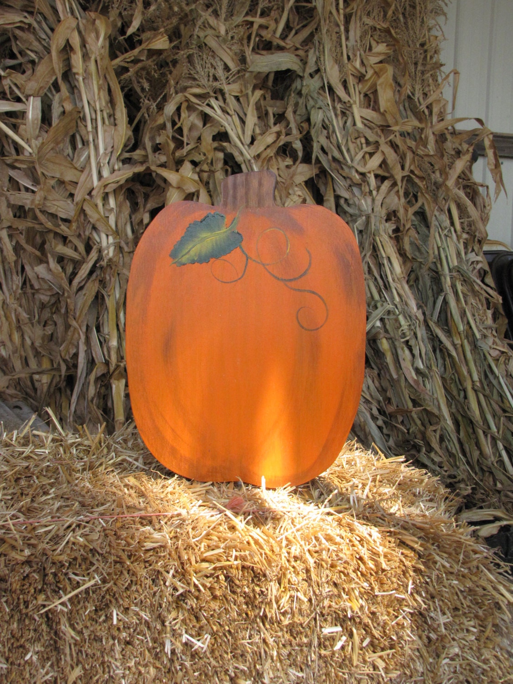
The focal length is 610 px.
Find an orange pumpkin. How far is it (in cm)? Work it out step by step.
Location: (246, 336)
Edge pixels: (243, 481), (249, 174)
Size in the image = sqrt((249 - 243)**2 + (481 - 174)**2) = 307 px
Actual size ~ 53.4 cm
Depth = focal length * actual size / size in the image = 610 * 53.4 / 307 = 106.1 cm
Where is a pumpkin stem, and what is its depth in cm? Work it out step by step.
Location: (248, 190)
Edge pixels: (222, 196), (276, 184)
Size in the image = sqrt((276 - 222)**2 + (196 - 184)**2) = 55 px
Actual size ~ 10.0 cm
Depth = focal length * actual size / size in the image = 610 * 10.0 / 55 = 110.9 cm
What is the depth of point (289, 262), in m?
1.056
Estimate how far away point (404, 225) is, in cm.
137.2
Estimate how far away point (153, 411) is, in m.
1.078
